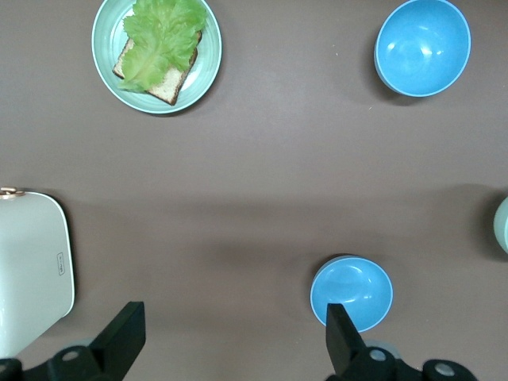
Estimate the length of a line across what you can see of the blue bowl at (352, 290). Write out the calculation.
Real size: about 13.3 cm
Opposite edges: (311, 285), (392, 300)
Size in pixels = sqrt((392 - 311)^2 + (300 - 285)^2) = 82 px
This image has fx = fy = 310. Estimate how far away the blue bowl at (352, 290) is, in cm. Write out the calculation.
Depth = focal length * real size / size in pixels = 310 * 13.3 / 82 = 50.3 cm
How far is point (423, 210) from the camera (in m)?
0.529
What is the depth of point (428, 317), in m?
0.563
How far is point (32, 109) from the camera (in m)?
0.513
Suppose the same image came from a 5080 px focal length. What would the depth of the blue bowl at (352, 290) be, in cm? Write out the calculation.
Depth = focal length * real size / size in pixels = 5080 * 13.3 / 82 = 824.0 cm
